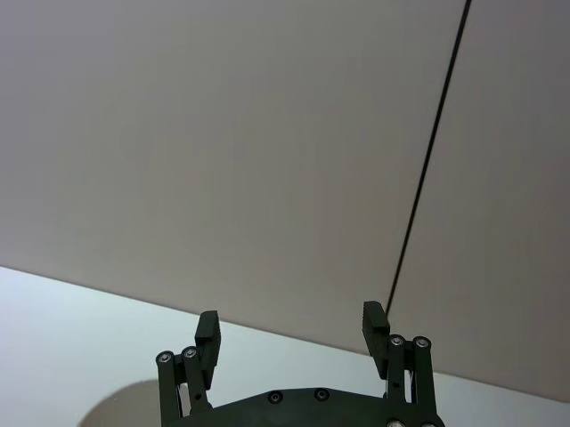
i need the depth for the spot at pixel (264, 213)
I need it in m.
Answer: Its depth is about 0.456 metres.
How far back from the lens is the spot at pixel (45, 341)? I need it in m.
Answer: 0.475 metres or so.
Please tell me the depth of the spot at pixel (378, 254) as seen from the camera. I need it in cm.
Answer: I'd say 44.4 centimetres.
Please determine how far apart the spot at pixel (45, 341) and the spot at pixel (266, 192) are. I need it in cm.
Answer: About 36.6 centimetres.
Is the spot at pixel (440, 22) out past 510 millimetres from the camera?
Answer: No
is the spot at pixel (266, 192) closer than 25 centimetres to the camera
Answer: No
